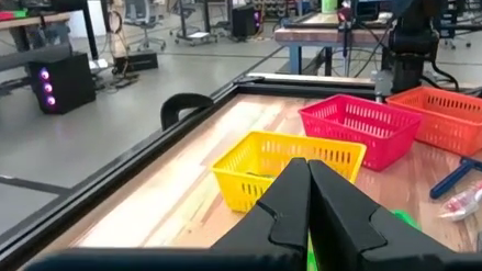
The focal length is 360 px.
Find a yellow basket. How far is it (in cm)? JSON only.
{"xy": [251, 165], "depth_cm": 46.1}
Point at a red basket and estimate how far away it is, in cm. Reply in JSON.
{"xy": [468, 130], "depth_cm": 47.8}
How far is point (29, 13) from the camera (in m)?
2.73
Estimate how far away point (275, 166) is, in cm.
46.0
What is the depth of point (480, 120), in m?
0.56
